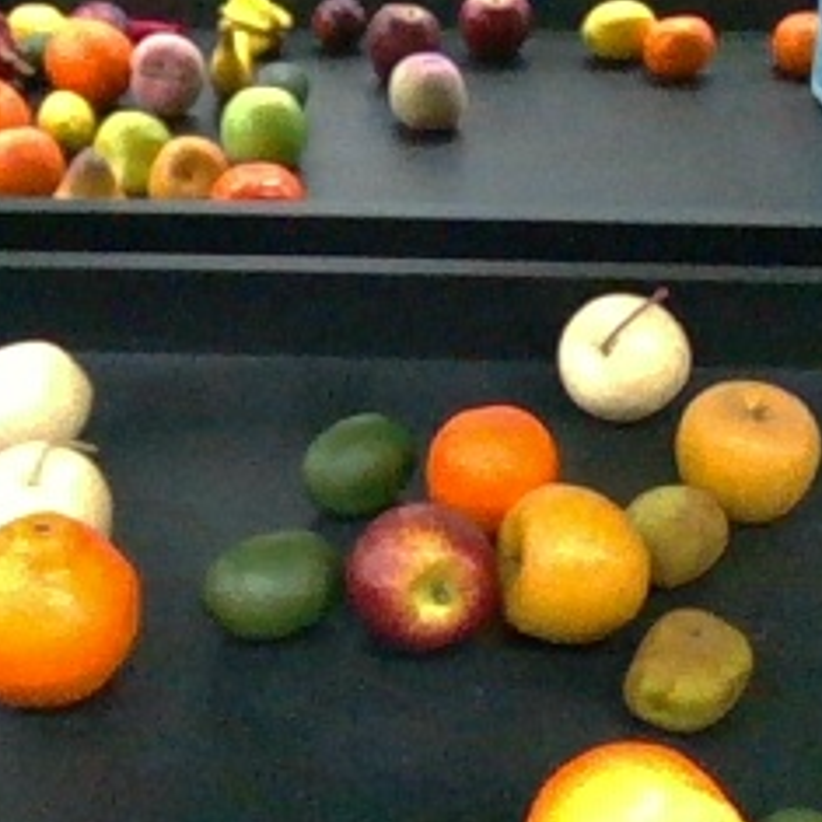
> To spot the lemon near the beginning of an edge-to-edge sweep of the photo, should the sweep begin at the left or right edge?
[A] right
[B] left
A
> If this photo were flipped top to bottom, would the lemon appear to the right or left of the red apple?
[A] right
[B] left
A
